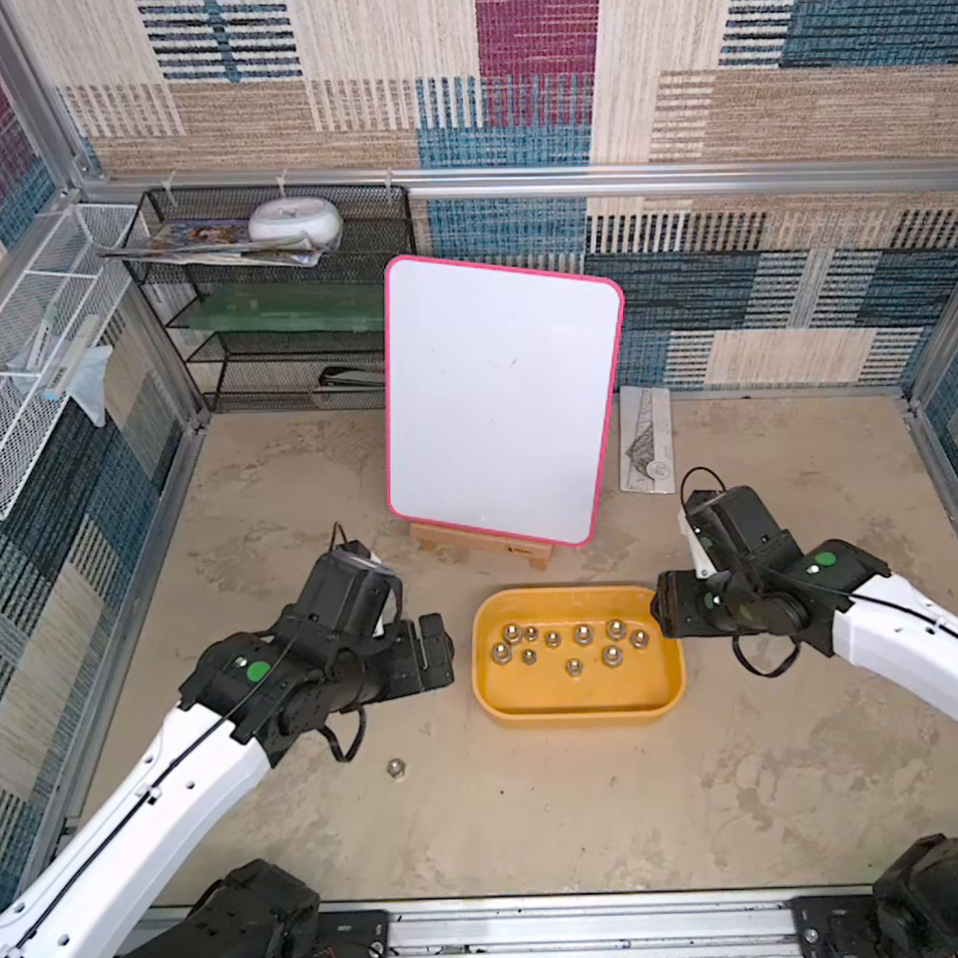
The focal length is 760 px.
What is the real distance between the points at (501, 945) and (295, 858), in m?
0.24
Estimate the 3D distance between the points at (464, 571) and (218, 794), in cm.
58.0
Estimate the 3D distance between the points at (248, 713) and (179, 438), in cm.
87.6
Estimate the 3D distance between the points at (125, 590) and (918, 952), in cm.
102.6
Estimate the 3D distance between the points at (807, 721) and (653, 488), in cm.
37.4
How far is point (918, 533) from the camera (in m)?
1.06
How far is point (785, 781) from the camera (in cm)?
85.6
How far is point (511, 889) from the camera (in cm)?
79.4
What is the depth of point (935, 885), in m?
0.62
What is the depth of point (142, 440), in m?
1.13
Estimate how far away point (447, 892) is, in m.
0.79
